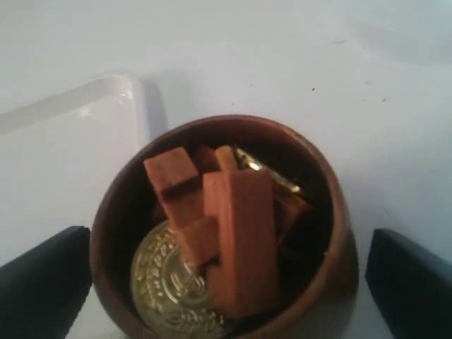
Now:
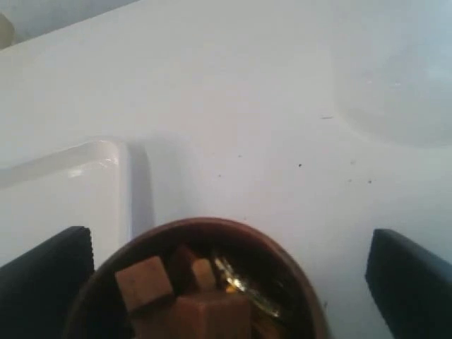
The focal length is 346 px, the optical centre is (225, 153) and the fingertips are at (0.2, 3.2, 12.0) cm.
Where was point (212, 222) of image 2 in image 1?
[232, 118]
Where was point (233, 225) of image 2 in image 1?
[252, 120]
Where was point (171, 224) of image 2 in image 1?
[192, 123]
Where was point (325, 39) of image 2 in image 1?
out of view
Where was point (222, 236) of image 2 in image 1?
[242, 131]
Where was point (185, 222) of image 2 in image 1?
[205, 120]
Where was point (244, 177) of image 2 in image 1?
[257, 104]
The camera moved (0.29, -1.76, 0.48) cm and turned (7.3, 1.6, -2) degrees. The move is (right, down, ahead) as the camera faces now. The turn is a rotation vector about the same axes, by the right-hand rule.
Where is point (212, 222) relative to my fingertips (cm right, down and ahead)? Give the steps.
In image 1: (232, 118)
Lens distortion: small
With the camera's turn undone = (232, 118) rotated by (-7.3, -1.6, 2) degrees = (223, 162)
Parallax in y = 162 - 222 = -60 px
Pixels from centre = 162 - 153 = 9 px
Depth = (focal length * move down - pixels from centre * move ahead) / parallax = (346 * (-1.76) - 9 * 0.48) / (-60) = (-608.96 - 4.32) / (-60) = -613.28 / (-60) = 10.2 cm
Right of the camera = (x - centre x) * depth / focal length = (212 - 225) * 10.2 / 346 = -0.4 cm
Down from the camera = (y - centre y) * depth / focal length = (222 - 153) * 10.2 / 346 = 2.0 cm
From the fingertips = (right, down, depth) - fingertips = (-0.4, 2.0, 10.2) - (0.2, 3.2, 12.0) = (-0.6, -1.2, -1.8) cm
Between the fingers? maybe
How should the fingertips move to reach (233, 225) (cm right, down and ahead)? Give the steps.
In image 1: (252, 120)
Lens distortion: small
With the camera's turn undone = (252, 120) rotated by (-7.3, -1.6, 2) degrees = (243, 165)
Parallax in y = 165 - 225 = -60 px
Pixels from centre = 165 - 153 = 12 px
Depth = (focal length * move down - pixels from centre * move ahead) / parallax = (346 * (-1.76) - 12 * 0.48) / (-60) = (-608.96 - 5.76) / (-60) = -614.72 / (-60) = 10.2 cm
Right of the camera = (x - centre x) * depth / focal length = (233 - 225) * 10.2 / 346 = 0.2 cm
Down from the camera = (y - centre y) * depth / focal length = (225 - 153) * 10.2 / 346 = 2.1 cm
From the fingertips = (right, down, depth) - fingertips = (0.2, 2.1, 10.2) - (0.2, 3.2, 12.0) = (0.0, -1.1, -1.8) cm
Between the fingers? maybe
